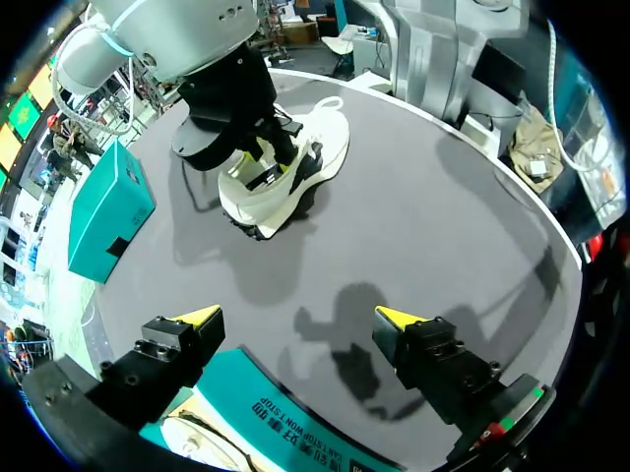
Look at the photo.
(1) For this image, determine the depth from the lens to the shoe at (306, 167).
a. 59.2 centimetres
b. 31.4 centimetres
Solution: b
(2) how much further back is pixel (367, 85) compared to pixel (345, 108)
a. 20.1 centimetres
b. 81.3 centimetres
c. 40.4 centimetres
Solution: c
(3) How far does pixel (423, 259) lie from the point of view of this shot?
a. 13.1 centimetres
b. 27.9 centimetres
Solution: b
